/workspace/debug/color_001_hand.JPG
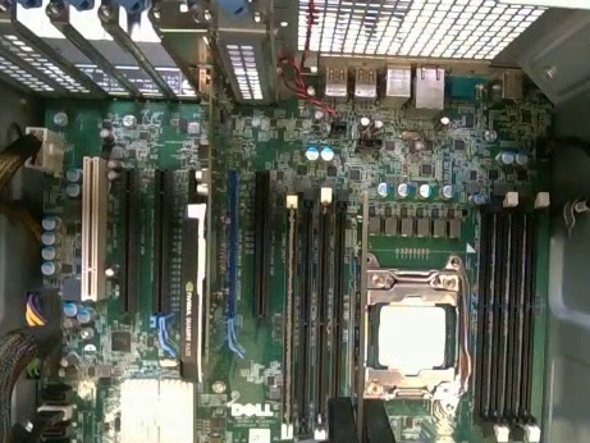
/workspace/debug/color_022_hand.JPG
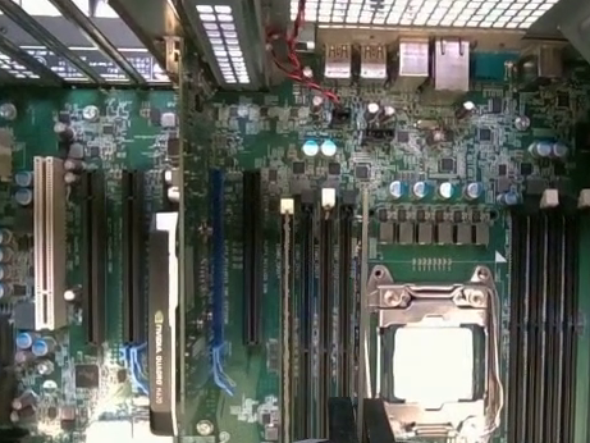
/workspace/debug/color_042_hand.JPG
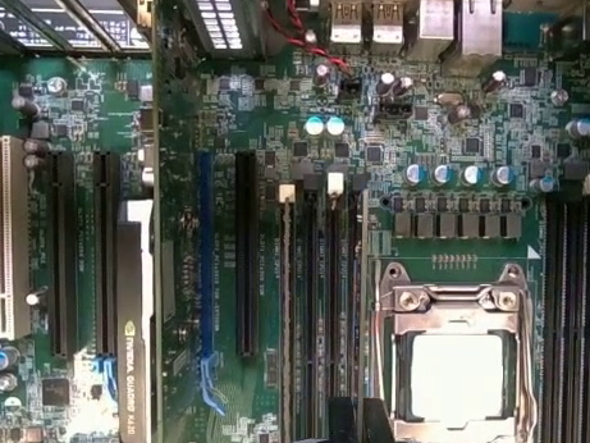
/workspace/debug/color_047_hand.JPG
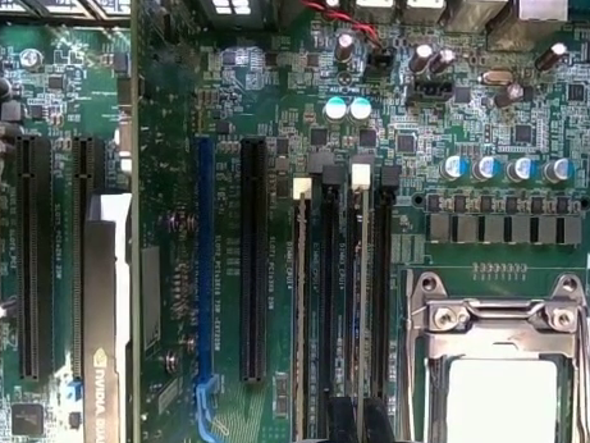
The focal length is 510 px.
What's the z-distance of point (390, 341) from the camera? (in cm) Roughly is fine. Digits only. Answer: 19
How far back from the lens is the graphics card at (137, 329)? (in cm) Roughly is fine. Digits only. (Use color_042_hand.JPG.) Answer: 16
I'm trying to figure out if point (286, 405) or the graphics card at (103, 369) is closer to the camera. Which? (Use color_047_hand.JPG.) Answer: graphics card at (103, 369)
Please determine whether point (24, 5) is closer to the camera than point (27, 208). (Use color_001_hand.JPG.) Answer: yes
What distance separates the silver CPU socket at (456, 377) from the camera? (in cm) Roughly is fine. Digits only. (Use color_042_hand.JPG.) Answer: 22
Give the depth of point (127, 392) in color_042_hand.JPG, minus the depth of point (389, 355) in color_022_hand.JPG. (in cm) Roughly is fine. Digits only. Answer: -10
